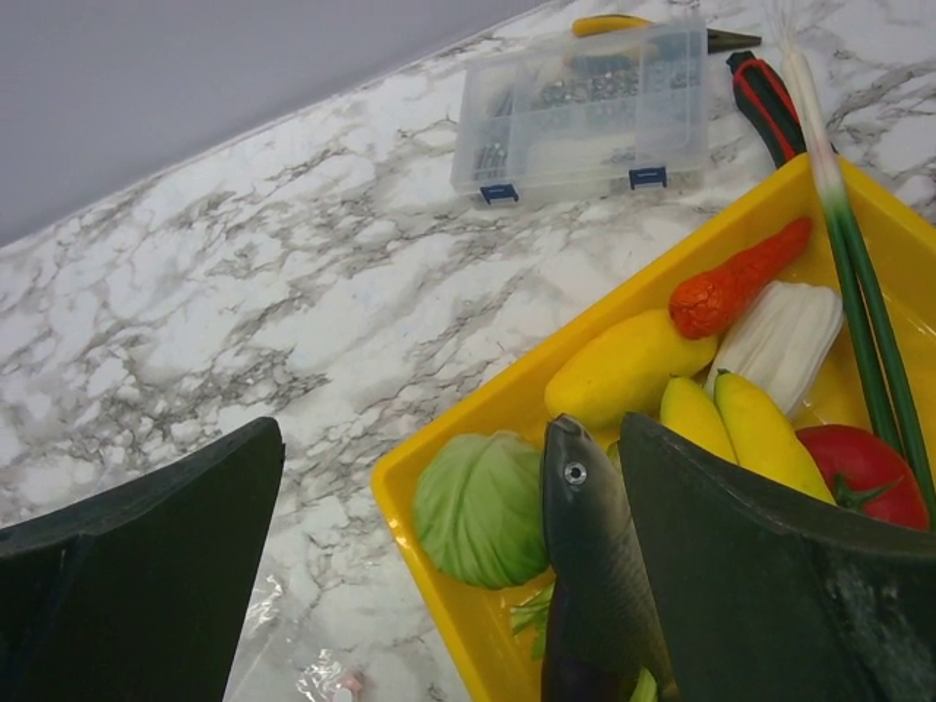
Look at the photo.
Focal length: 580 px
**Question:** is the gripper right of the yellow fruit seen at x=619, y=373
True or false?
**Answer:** false

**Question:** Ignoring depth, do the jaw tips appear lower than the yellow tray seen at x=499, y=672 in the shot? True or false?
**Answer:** false

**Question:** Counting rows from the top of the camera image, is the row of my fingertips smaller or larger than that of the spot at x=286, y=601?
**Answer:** smaller

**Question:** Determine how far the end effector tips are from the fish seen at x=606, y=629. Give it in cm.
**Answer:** approximately 19.5 cm

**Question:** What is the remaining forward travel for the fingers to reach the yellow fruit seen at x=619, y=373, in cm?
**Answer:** approximately 14.3 cm

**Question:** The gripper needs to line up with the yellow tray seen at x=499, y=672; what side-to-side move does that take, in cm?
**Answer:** right 2.3 cm

